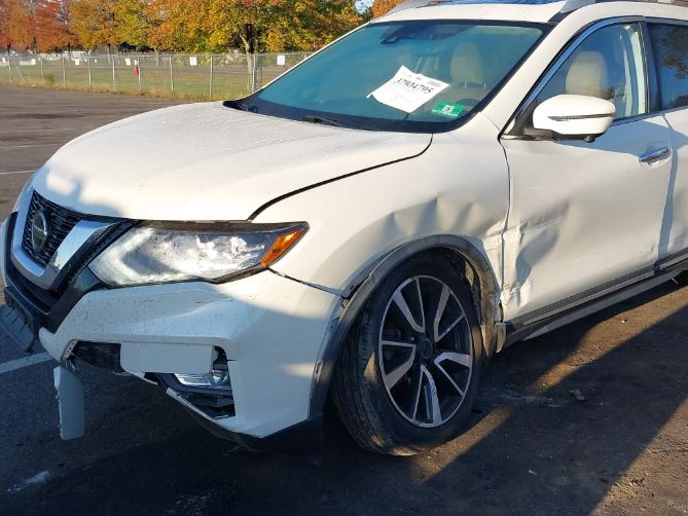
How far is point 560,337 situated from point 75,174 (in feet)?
9.18

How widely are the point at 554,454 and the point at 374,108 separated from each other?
1.69m

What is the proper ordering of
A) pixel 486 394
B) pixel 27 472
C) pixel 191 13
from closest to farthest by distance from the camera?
1. pixel 27 472
2. pixel 486 394
3. pixel 191 13

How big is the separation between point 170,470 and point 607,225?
2.26 meters

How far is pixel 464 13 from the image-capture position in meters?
3.87

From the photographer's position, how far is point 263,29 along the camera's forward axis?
3011 centimetres

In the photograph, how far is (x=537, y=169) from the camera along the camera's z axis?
3178 mm

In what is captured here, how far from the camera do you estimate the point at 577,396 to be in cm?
359

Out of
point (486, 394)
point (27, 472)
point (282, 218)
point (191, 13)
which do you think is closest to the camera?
point (282, 218)

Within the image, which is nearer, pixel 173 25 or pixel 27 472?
pixel 27 472

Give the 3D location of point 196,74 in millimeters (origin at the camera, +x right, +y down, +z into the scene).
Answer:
(-5941, -7430, 30434)

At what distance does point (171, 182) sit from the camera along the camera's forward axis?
2.60 meters

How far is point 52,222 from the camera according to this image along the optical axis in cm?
283

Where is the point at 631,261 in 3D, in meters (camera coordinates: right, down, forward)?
(1.48, 0.02, 3.82)

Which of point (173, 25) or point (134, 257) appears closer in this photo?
point (134, 257)

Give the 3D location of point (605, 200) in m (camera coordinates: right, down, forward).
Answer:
(1.23, -0.27, 3.50)

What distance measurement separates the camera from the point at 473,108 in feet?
10.5

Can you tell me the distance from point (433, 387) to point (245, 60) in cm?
2681

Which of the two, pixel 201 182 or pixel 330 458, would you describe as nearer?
pixel 201 182

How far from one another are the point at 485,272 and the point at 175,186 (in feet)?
4.26

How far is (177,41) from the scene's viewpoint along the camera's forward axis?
38453 millimetres

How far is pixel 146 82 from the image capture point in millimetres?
34105

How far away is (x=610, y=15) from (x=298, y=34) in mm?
27602
